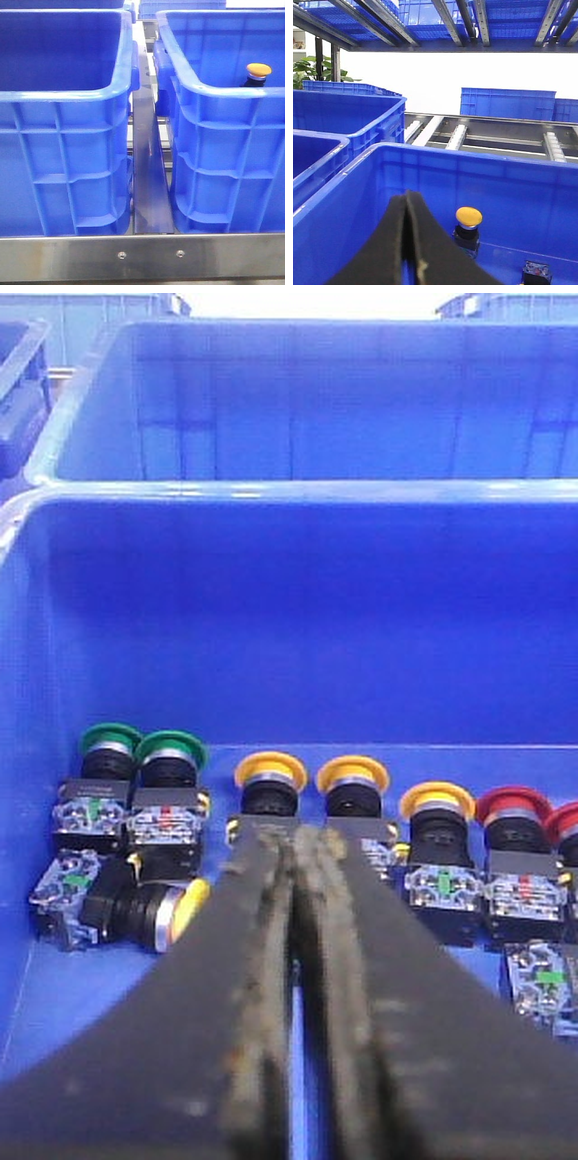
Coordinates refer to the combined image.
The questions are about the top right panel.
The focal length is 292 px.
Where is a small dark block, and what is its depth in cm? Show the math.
Pixel: (537, 272)
Opposite edges: (523, 272), (550, 272)
Size in the image = 550 - 523 = 27 px
Real size ≈ 3.6 cm
Depth = focal length × real size / size in the image = 292 × 3.6 / 27 = 38.9 cm
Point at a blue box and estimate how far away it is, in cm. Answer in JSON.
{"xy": [390, 153], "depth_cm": 49.3}
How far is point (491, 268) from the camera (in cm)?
44.6
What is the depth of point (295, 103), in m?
0.910
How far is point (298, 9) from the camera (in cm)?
141.9
